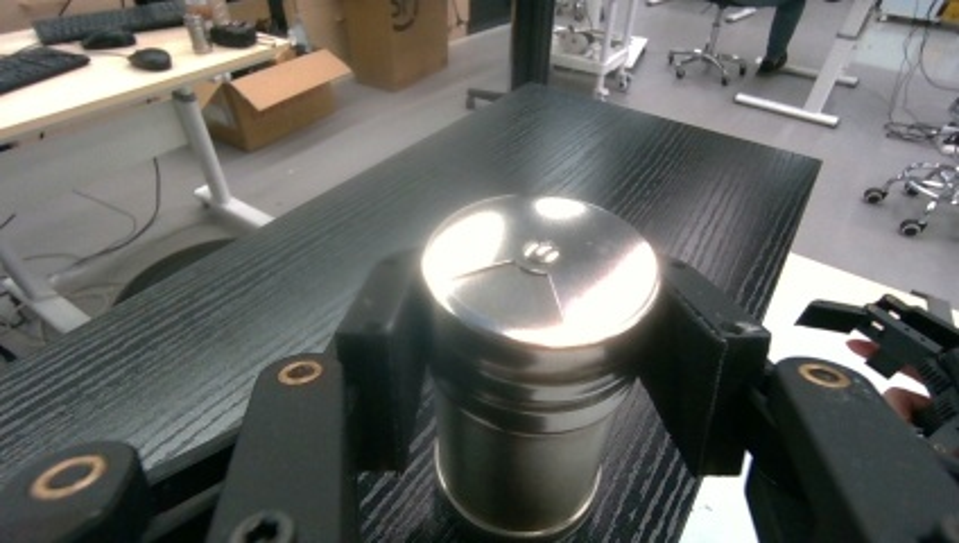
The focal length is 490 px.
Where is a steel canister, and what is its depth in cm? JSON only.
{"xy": [541, 272], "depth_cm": 7.7}
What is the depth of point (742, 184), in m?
0.259
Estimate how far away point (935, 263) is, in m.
1.631
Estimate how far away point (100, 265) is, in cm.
152.2
